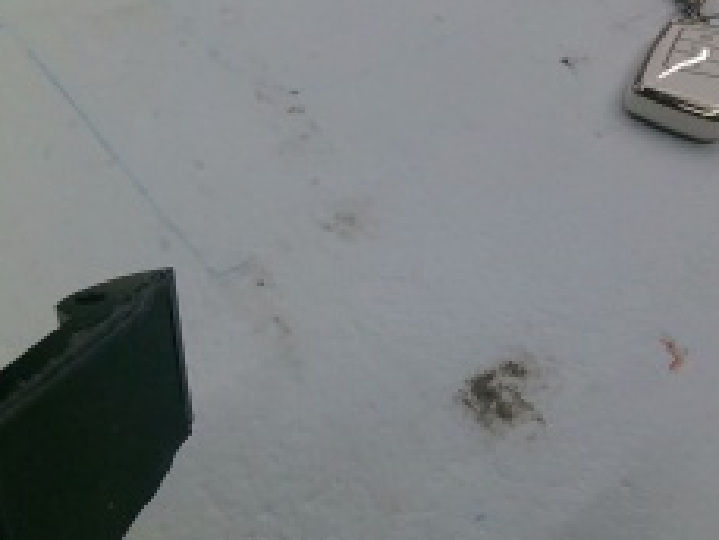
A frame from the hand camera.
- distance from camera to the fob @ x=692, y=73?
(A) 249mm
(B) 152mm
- A
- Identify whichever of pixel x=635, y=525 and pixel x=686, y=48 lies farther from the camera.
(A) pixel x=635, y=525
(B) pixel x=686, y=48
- B
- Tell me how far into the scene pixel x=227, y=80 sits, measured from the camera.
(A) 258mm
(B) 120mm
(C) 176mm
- A
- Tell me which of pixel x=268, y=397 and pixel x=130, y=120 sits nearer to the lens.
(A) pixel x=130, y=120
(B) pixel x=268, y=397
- B
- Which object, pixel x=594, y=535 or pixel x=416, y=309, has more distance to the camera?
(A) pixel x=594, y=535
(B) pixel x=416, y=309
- B
